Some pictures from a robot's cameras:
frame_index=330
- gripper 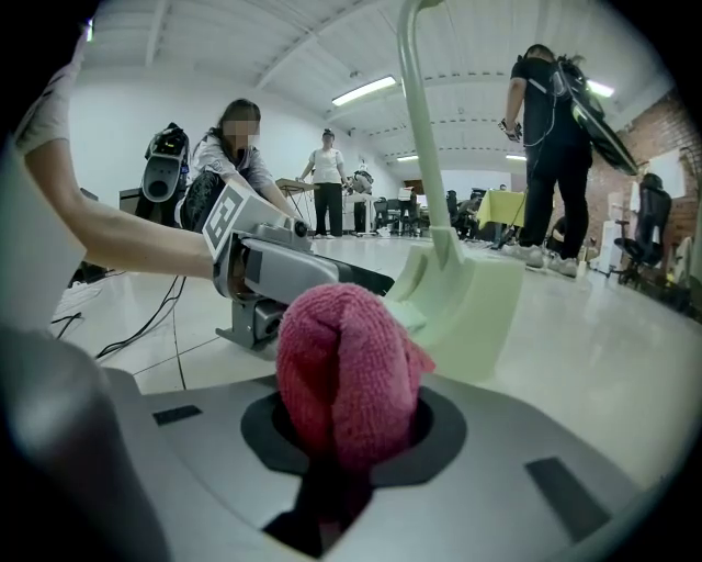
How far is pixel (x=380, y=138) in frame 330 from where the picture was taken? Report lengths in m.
4.03 m
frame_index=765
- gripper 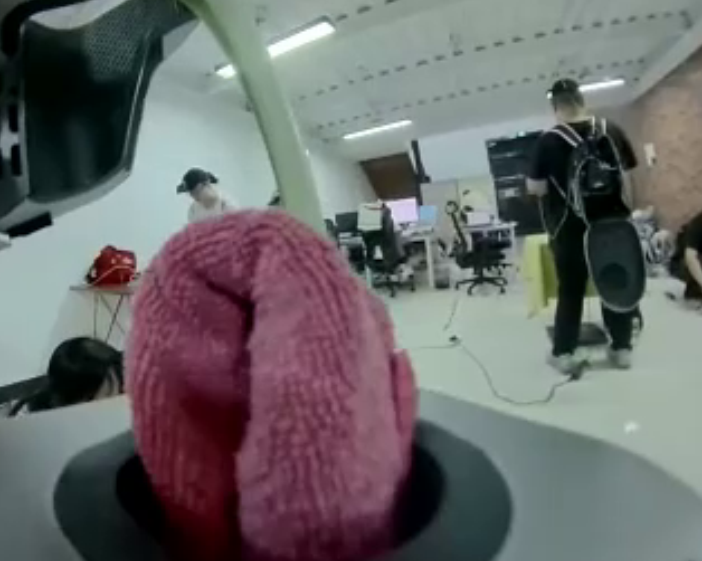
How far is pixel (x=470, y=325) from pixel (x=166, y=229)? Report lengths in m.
3.04 m
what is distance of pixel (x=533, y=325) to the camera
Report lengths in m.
2.84 m
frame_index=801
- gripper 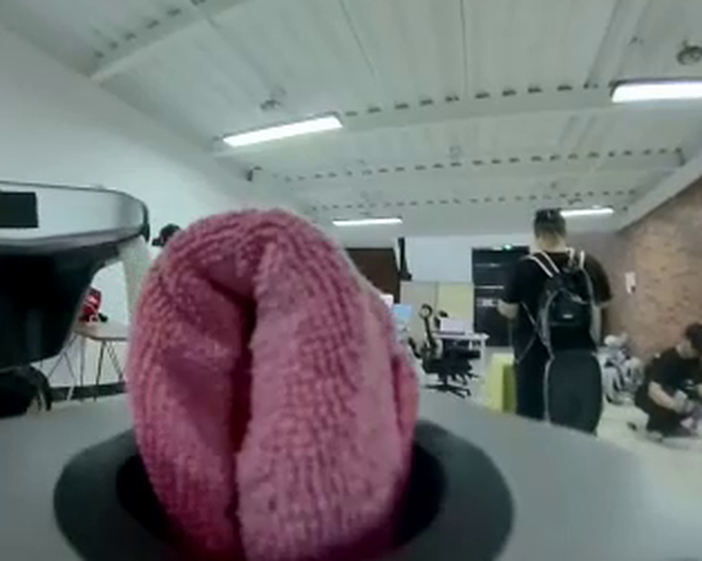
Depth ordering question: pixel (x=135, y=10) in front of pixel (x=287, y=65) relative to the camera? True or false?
True
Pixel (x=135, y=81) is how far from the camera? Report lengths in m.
2.38 m
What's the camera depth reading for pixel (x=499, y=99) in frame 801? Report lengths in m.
2.69 m
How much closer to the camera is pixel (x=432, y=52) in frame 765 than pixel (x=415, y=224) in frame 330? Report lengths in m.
0.68 m
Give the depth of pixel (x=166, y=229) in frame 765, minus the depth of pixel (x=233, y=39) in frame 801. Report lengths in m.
1.00 m
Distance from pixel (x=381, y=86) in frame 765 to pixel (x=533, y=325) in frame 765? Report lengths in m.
3.53 m
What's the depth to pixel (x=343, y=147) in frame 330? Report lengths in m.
3.60 m
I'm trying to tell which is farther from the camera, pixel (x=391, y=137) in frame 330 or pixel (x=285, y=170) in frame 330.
Pixel (x=391, y=137) in frame 330
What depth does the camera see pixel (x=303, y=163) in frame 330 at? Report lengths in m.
2.85 m
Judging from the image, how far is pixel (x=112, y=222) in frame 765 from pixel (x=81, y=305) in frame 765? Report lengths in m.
0.76 m
